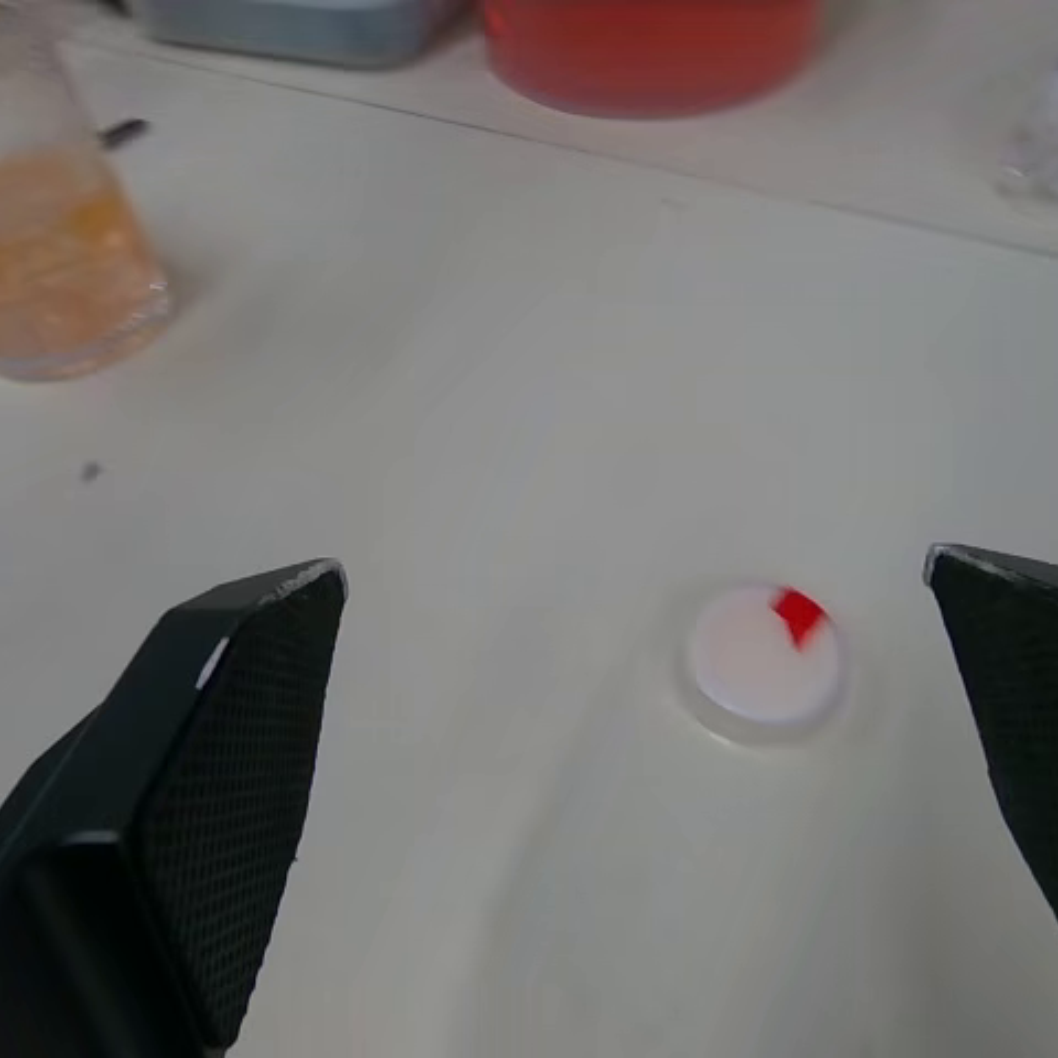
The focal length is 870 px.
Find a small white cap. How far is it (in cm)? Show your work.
Position in the image: (768, 666)
Edge pixels: (688, 662), (845, 662)
Size in pixels = 845 - 688 = 157 px
Actual size ≈ 3.4 cm
Depth = focal length * actual size / size in pixels = 870 * 3.4 / 157 = 18.8 cm
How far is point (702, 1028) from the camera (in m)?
0.15
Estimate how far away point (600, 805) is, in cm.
18.2
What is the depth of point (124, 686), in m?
0.07
